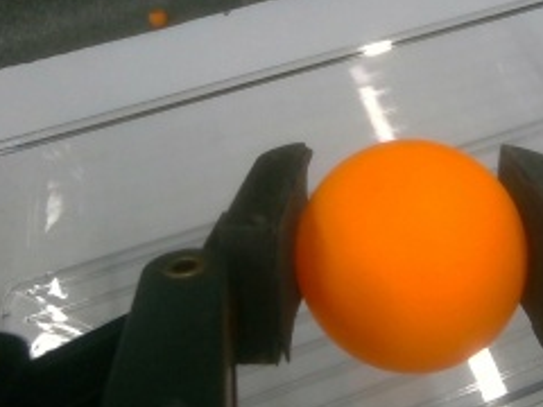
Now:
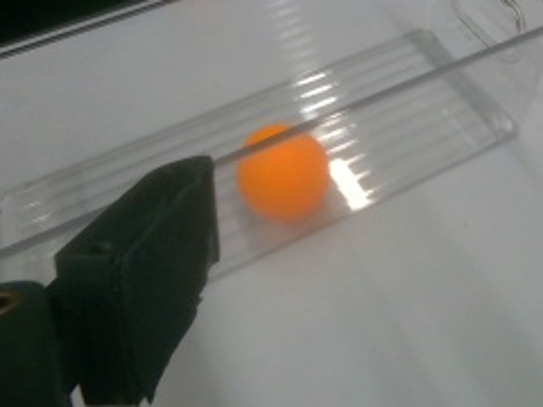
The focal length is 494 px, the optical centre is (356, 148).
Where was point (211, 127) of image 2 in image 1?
hidden
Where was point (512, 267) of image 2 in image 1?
out of view
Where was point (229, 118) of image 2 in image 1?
hidden
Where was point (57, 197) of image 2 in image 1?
[84, 303]
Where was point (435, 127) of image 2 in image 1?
out of view
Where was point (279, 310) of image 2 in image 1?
out of view
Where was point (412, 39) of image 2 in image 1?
out of view
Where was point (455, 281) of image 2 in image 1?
out of view
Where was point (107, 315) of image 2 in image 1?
on the gripper
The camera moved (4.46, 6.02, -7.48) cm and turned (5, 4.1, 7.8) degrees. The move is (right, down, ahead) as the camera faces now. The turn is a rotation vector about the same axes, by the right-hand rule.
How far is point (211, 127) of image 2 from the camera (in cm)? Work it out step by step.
Match in image 1: hidden, so can't triangulate
Estimated depth ≈ 26.0 cm
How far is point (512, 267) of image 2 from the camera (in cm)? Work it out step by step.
Match in image 1: out of view, so can't triangulate
Estimated depth ≈ 20.9 cm
